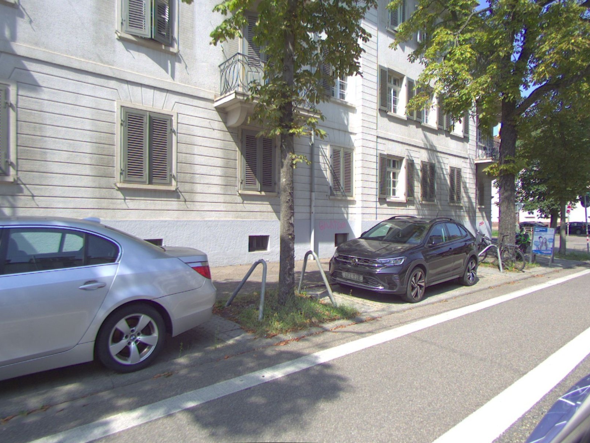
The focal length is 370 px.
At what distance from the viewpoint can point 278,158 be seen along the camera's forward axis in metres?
11.2

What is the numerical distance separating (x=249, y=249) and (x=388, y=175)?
680cm

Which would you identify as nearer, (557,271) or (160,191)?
(160,191)

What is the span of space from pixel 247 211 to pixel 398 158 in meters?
7.82

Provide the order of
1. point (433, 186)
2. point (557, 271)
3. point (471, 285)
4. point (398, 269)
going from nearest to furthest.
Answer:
point (398, 269)
point (471, 285)
point (557, 271)
point (433, 186)

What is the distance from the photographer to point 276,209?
11.2m

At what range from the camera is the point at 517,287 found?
8.56 m

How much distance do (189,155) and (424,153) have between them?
1099 centimetres

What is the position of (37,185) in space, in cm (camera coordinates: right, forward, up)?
(-521, 715, 71)

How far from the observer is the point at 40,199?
719 cm

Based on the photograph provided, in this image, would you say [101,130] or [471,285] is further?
[471,285]

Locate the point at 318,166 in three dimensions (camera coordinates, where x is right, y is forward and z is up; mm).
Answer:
(799, 12409, 1798)

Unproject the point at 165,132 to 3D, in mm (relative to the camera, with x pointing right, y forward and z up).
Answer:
(-3236, 8938, 2136)

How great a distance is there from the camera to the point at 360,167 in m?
13.6

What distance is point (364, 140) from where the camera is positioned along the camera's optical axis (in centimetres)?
1361

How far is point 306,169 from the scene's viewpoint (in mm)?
12035

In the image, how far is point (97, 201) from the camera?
7.91 meters

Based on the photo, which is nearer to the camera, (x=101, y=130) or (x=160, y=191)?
(x=101, y=130)

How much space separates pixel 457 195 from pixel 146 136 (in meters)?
15.1

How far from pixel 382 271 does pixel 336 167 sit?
279 inches

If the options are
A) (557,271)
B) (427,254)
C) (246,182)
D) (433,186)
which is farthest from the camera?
(433,186)

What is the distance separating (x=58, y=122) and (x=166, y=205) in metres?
2.85

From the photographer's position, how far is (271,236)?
11092mm
